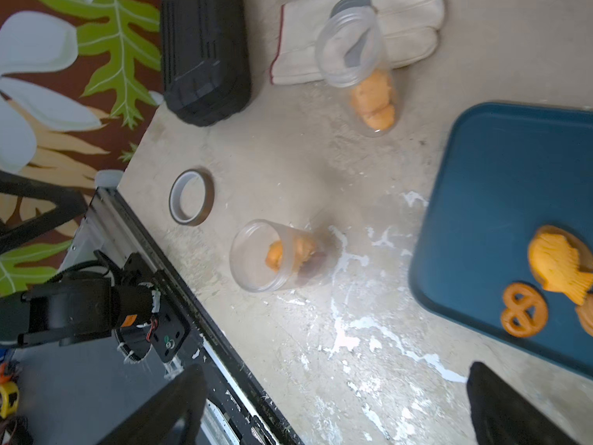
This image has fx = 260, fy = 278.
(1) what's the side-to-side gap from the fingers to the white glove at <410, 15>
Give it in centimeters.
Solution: 9.3 cm to the right
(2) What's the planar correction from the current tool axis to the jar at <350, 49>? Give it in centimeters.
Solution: 1.2 cm to the right / 11.7 cm up
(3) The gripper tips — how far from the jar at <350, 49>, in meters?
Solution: approximately 0.252 m
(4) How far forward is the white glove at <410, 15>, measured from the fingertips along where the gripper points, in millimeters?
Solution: approximately 347 mm
